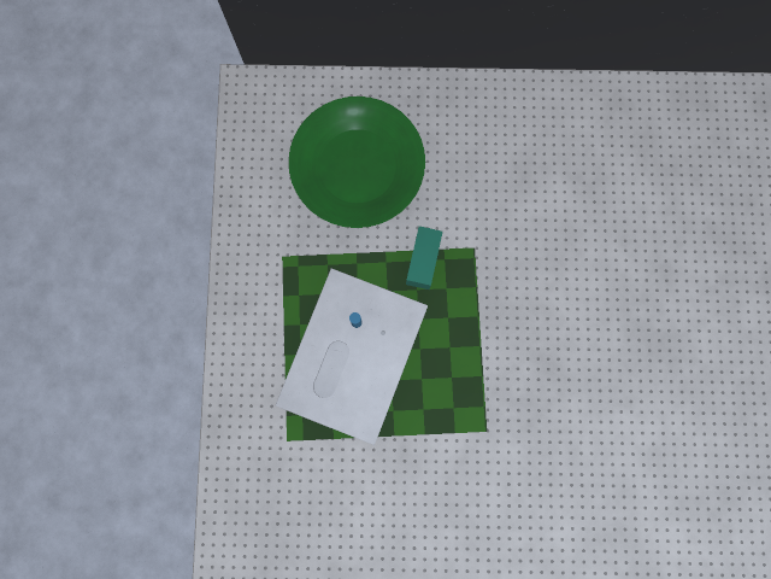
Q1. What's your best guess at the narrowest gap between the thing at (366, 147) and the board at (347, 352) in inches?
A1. 2

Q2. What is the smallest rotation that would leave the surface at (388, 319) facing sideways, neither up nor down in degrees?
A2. 90

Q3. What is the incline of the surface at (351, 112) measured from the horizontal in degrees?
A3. 30

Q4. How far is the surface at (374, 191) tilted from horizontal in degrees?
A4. 1

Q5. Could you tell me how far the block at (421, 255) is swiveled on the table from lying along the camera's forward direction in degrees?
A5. 12

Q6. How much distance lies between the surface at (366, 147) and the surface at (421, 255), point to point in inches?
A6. 7

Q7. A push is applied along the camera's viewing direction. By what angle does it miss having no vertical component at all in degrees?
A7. 81

